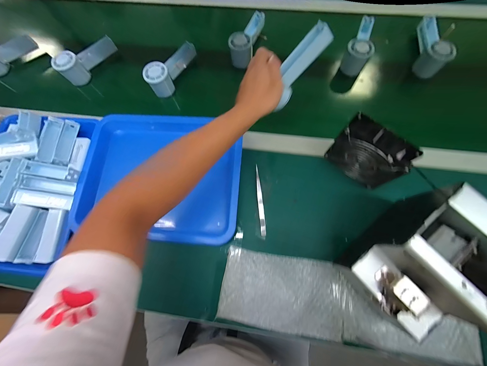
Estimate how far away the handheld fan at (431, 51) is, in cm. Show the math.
Opposite edges: (430, 16), (430, 78)
True span parallel to the image plane ≈ 14.5 cm
Span in the image = 78 − 16 = 62 px
Focal length ≈ 200 px
Depth = focal length × true span ÷ span in the image = 200 × 14.5 ÷ 62 = 46.8 cm
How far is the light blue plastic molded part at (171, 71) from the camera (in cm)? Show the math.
Opposite edges: (144, 80), (195, 50)
True span parallel to the image plane ≈ 14.7 cm
Span in the image = √((195 − 144)² + (80 − 50)²) = 59 px
Depth = focal length × true span ÷ span in the image = 200 × 14.7 ÷ 59 = 49.8 cm
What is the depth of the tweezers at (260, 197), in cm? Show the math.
Opposite edges: (255, 164), (264, 238)
True span parallel to the image plane ≈ 15.1 cm
Span in the image = √((264 − 255)² + (238 − 164)²) = 75 px
Depth = focal length × true span ÷ span in the image = 200 × 15.1 ÷ 75 = 40.3 cm
